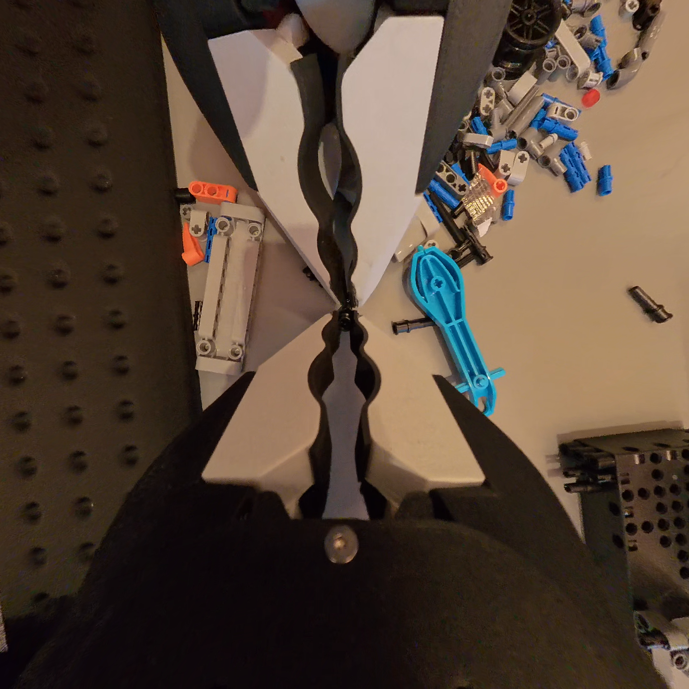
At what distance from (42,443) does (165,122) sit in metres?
0.170

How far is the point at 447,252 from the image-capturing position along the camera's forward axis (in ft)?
0.532

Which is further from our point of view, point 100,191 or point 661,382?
point 661,382

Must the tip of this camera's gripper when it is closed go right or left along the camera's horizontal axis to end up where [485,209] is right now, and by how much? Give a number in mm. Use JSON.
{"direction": "right", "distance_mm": 74}

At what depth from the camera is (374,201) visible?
100 millimetres

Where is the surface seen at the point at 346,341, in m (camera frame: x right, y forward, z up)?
(0.001, 0.160, 0.002)

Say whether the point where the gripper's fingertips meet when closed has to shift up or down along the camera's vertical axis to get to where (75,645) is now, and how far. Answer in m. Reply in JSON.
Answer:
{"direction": "down", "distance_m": 0.058}

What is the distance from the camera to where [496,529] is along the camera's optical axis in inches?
2.17

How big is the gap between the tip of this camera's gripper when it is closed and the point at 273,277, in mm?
46

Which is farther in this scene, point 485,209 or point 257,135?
point 485,209

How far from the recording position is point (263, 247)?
15.8cm

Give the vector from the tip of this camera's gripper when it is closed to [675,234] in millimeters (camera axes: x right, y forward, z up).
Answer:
(189, 13, 48)

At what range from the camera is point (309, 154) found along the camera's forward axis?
0.102 m

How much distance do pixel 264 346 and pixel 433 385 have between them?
100mm

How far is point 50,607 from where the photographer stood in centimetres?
13.5

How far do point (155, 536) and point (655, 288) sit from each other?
25.0cm

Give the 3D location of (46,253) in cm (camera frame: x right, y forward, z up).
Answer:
(-13.9, 13.5, 4.2)

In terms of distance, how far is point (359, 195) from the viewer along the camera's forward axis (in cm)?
10.1

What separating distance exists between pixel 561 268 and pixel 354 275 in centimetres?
12.6

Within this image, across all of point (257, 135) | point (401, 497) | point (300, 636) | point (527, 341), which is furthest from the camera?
point (527, 341)

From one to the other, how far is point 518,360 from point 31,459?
25.1 cm

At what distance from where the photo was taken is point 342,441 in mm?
160

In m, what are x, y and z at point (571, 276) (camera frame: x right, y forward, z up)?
(0.129, 0.164, 0.038)

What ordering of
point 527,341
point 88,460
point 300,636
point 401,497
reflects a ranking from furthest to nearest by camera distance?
point 527,341, point 88,460, point 401,497, point 300,636

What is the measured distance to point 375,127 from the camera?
85 millimetres

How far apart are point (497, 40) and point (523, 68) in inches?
5.26

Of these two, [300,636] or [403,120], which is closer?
[300,636]
